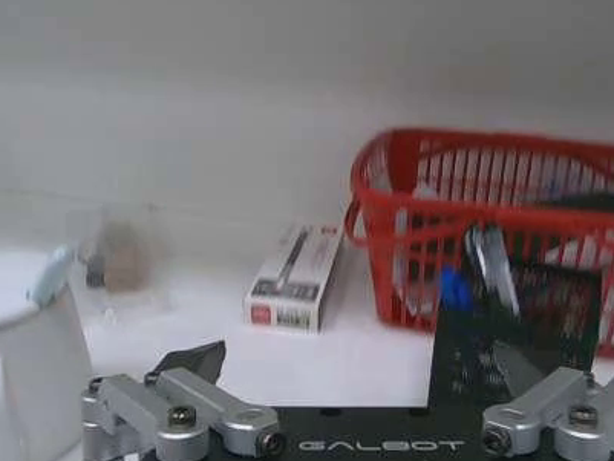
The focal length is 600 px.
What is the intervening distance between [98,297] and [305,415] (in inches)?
14.75

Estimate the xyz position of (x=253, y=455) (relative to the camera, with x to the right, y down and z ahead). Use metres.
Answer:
(-0.011, 0.047, 0.125)

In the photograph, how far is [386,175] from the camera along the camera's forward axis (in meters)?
0.515

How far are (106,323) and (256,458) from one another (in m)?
0.358

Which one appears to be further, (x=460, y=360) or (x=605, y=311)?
(x=605, y=311)

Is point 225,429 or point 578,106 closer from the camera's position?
point 225,429

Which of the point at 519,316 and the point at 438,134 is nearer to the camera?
the point at 519,316

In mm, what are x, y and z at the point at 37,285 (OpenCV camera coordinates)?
(-132, 27, 300)

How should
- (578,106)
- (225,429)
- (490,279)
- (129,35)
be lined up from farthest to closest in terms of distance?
(129,35)
(578,106)
(490,279)
(225,429)

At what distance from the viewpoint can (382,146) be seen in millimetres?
504

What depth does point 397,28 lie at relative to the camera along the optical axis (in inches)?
20.15

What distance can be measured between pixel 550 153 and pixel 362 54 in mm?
186

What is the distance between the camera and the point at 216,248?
568 millimetres

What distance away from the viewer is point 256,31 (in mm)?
545

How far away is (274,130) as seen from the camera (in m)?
0.581

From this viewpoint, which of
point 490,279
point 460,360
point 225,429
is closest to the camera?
point 225,429

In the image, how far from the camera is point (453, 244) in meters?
0.386

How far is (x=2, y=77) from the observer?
639 mm

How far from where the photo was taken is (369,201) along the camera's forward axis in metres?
0.396

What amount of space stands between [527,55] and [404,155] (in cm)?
13.2

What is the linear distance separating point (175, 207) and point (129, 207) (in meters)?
0.050

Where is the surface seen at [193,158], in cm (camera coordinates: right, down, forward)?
(-11.5, -7.4, 61.7)

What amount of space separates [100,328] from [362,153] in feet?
0.774
